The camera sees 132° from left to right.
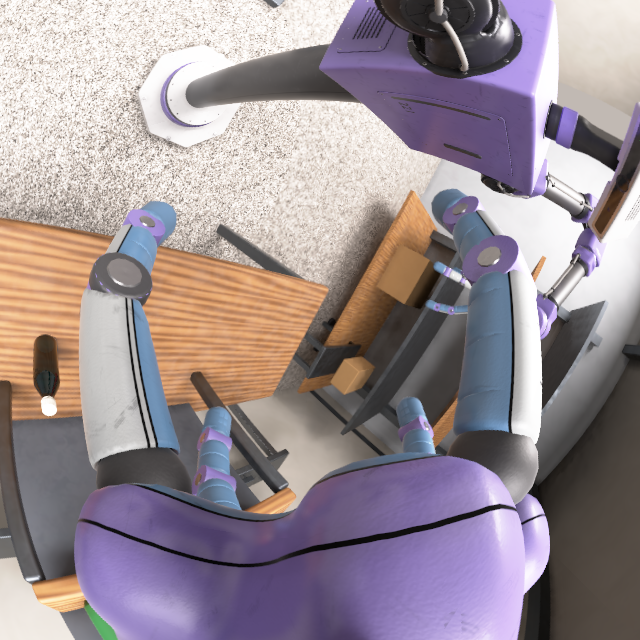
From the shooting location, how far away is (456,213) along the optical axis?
10.5 centimetres

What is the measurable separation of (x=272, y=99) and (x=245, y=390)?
1.063 metres

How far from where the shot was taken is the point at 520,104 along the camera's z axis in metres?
0.169

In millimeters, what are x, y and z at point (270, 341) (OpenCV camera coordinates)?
(-190, 82, 1055)

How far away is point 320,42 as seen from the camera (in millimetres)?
1105

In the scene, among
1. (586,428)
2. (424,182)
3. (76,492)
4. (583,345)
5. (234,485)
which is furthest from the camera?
(424,182)

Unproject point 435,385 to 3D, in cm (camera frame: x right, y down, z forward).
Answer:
(129.0, 73.2, 287.5)

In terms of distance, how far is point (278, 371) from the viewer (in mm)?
1221

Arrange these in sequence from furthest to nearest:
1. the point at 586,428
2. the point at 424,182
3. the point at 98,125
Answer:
the point at 424,182 > the point at 586,428 > the point at 98,125

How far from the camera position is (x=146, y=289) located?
0.248 feet

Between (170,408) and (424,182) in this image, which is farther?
(424,182)

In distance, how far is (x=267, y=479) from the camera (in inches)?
24.78

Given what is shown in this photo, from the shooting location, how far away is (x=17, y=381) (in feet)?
1.231

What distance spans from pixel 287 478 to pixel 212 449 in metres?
2.249

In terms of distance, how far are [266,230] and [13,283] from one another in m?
1.596

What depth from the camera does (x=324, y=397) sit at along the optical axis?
11.583ft

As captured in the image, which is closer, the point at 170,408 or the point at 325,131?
the point at 170,408

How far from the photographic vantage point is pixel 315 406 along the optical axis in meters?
3.241

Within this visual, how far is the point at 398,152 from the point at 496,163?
235.0cm

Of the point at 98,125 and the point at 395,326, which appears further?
the point at 395,326

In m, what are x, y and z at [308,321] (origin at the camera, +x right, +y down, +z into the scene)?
(-0.048, 0.006, 1.168)

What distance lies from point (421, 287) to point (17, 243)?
2.658m

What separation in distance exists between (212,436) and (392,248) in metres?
2.416
